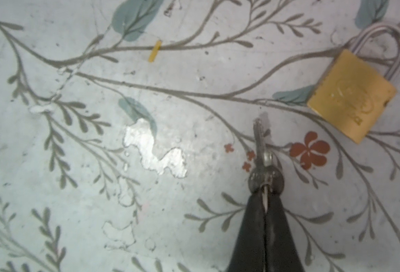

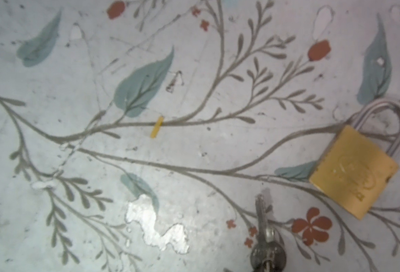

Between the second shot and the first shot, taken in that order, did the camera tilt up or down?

down

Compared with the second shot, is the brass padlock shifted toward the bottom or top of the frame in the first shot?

top

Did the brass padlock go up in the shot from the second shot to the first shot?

yes

